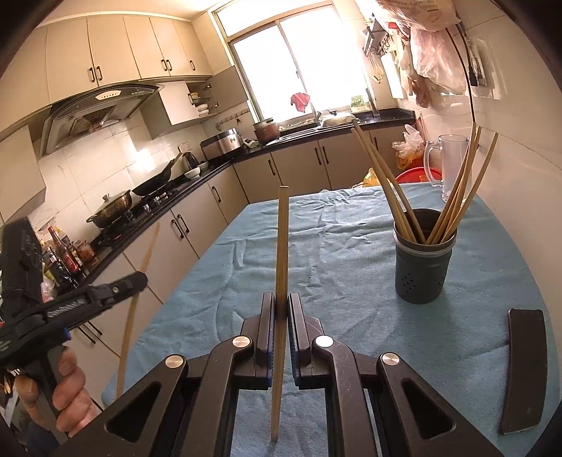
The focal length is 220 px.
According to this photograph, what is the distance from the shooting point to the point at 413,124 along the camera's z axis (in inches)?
40.23

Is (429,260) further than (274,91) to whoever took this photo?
No

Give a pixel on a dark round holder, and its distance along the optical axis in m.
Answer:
(423,267), 0.199 m

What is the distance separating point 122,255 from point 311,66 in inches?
81.75

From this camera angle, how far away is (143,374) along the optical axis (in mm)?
264

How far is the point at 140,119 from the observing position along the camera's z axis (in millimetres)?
1362

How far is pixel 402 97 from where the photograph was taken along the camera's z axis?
1.038m

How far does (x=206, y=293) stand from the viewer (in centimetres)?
40.4

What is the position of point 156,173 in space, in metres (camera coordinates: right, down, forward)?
(-1.029, -0.601, 1.580)

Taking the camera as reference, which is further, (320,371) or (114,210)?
(114,210)

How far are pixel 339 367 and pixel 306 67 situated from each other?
220.9 centimetres

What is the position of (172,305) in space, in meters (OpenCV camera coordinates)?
(-0.218, 0.130, 0.401)

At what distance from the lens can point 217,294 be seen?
0.389 metres

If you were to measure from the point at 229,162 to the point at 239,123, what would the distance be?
0.650 m

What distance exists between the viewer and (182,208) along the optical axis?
120.3 centimetres

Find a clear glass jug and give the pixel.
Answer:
[448,165]

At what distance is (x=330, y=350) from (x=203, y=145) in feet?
6.203

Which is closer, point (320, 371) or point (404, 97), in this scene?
point (320, 371)

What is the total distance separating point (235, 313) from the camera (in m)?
0.336
